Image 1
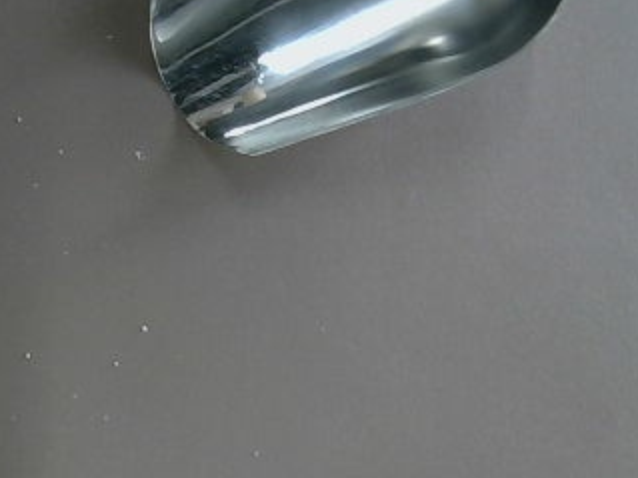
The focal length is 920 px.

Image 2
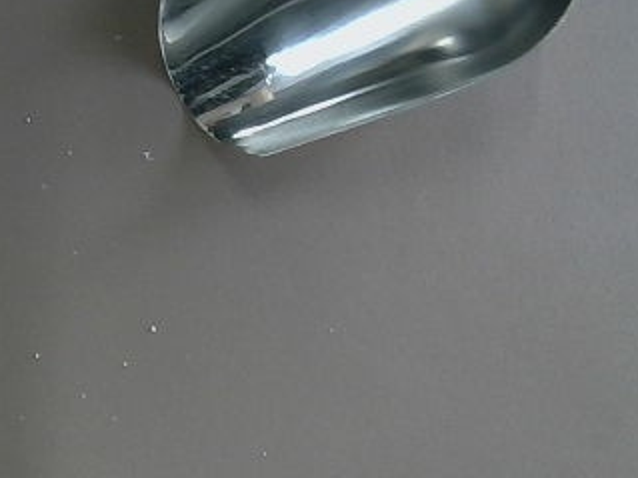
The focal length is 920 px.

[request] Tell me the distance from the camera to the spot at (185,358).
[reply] 337 mm
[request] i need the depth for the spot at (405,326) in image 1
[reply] 350 mm
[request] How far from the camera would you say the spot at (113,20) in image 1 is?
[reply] 333 mm
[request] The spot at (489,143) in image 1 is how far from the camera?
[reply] 354 mm
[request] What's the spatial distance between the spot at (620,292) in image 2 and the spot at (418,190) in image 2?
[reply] 87 mm
